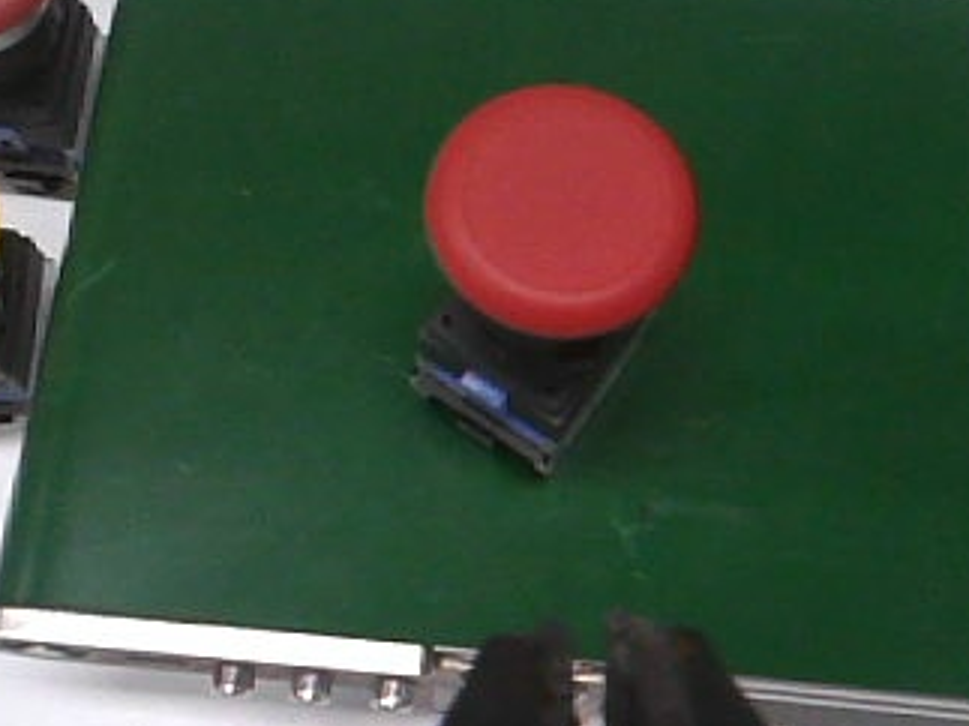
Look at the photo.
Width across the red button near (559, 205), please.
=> Side to side, the width of the red button near (559, 205) is about 0.039 m.
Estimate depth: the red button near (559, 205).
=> From the viewpoint of this photo, the red button near (559, 205) is 0.211 m away.
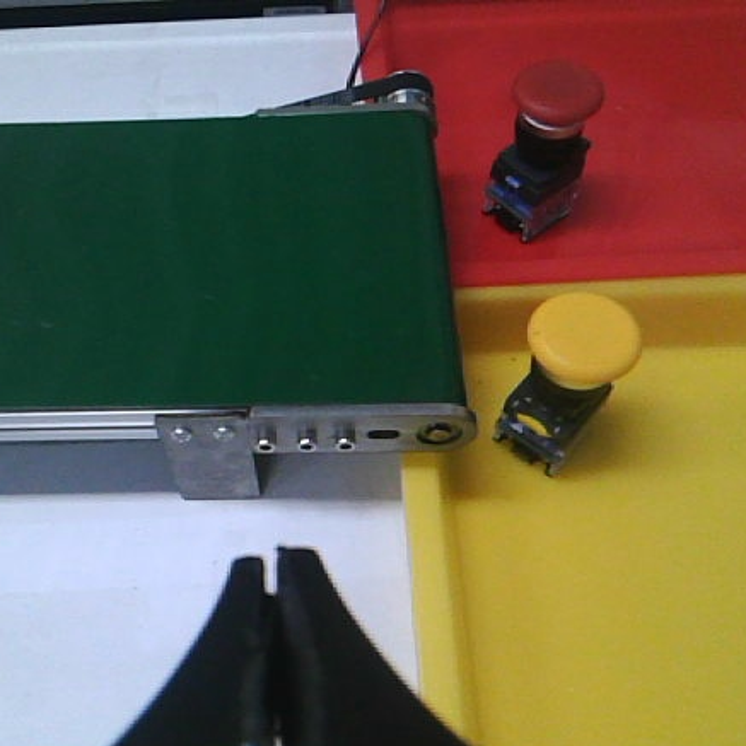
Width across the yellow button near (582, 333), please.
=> Side to side, the width of the yellow button near (582, 333) is about 0.037 m.
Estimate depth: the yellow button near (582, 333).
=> From the viewpoint of this photo, the yellow button near (582, 333) is 0.295 m away.
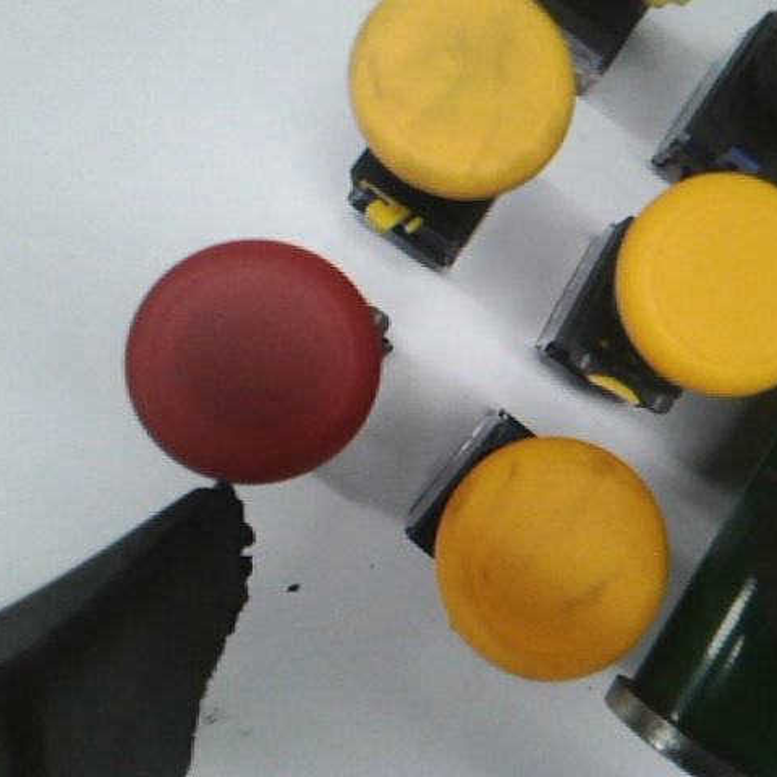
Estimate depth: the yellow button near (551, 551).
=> From the viewpoint of this photo, the yellow button near (551, 551) is 0.126 m away.
